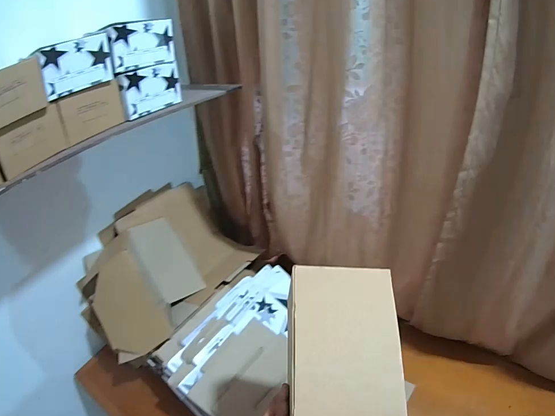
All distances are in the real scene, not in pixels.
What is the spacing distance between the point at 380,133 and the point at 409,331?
59.6cm

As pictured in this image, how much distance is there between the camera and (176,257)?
1.015m

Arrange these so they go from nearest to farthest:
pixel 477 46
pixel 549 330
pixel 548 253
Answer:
pixel 477 46, pixel 548 253, pixel 549 330

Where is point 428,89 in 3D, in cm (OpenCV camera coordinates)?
(27.3, -22.3, 57.6)

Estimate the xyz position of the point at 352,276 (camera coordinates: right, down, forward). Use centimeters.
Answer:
(10.2, 9.2, 46.0)

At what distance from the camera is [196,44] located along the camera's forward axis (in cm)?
91.3

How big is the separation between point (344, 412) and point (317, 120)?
588 mm

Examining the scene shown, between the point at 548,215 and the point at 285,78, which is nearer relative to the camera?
the point at 548,215

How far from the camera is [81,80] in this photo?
0.550 metres

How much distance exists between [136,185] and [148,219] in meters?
0.114

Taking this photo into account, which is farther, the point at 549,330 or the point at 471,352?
the point at 471,352

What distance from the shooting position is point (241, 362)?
2.466 feet

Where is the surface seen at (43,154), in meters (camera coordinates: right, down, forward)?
(-0.435, -0.112, 0.542)

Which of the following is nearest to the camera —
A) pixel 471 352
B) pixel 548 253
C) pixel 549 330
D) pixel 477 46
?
pixel 477 46

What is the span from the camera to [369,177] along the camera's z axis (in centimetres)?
74.2

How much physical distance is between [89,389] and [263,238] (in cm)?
81.5

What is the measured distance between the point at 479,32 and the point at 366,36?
207 mm

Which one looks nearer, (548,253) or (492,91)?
(492,91)

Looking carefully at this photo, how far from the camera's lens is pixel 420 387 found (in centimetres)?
79.5

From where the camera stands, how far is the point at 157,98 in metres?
0.703

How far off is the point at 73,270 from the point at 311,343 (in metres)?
0.837

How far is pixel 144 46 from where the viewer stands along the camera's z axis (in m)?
0.638

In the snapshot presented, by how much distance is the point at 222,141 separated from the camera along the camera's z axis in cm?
108.2
